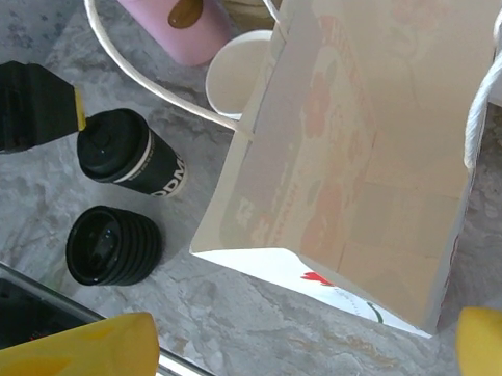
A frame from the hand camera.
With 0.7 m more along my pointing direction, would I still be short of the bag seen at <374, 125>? no
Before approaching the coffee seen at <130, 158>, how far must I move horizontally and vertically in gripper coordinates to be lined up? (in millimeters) 184 mm left, then 95 mm down
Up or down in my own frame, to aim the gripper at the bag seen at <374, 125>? down
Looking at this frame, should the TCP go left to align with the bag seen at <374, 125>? no
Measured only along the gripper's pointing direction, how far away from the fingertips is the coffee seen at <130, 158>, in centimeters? 33.2 cm
